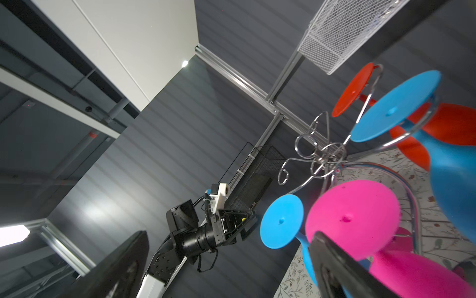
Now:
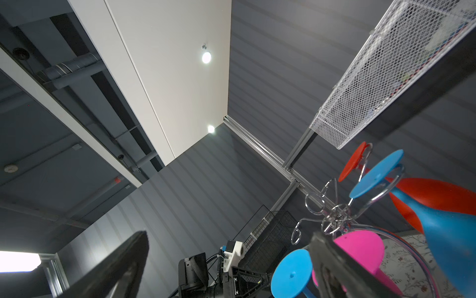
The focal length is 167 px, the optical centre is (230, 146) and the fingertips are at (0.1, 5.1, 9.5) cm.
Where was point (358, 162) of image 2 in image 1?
[360, 91]
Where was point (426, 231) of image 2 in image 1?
[435, 169]
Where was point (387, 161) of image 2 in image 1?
[410, 90]
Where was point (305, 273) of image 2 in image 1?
[296, 221]
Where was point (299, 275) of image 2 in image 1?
[288, 221]
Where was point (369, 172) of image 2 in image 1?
[376, 105]
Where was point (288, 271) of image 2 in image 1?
[277, 217]
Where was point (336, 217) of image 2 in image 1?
[329, 158]
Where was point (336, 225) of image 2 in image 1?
[328, 167]
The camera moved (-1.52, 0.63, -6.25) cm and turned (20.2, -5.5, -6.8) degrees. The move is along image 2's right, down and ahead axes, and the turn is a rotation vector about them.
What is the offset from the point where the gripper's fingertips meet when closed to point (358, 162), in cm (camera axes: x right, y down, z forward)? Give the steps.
Match in image 1: (360, 91)
Lens distortion: small
With the camera's turn undone = (360, 91) rotated by (-20.2, 5.5, 6.8) degrees = (385, 167)
Shift in x = 385 - 358 = 27 px
Pixels from centre = 385 - 230 = 155 px
Depth = (focal length * move right - pixels from centre * move ahead) / shift = (167 * (-1.52) - 155 * (-6.25)) / 27 = (-253.84 - (-968.75)) / 27 = 714.91 / 27 = 26.5 cm
Right of the camera ≈ 20.4 cm
Down from the camera ≈ 2.4 cm
From the fingertips = (right, down, depth) - fingertips = (20.4, 2.4, 26.5) - (0.1, 5.1, 9.5) = (20.3, -2.7, 17.0) cm
Would closing now pinch that exact spot? no
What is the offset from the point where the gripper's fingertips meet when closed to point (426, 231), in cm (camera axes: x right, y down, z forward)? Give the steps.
Match in image 1: (435, 169)
Lens distortion: small
With the camera's turn undone = (435, 169) rotated by (-20.2, 5.5, 6.8) degrees = (513, 280)
Shift in x = 513 - 426 = 87 px
Pixels from centre = 513 - 230 = 283 px
Depth = (focal length * move right - pixels from centre * move ahead) / shift = (167 * (-1.52) - 283 * (-6.25)) / 87 = (-253.84 - (-1768.75)) / 87 = 1514.91 / 87 = 17.4 cm
Right of the camera ≈ 20.5 cm
Down from the camera ≈ 8.3 cm
From the fingertips = (right, down, depth) - fingertips = (20.5, 8.3, 17.4) - (0.1, 5.1, 9.5) = (20.4, 3.2, 7.9) cm
Would closing now pinch that exact spot? no
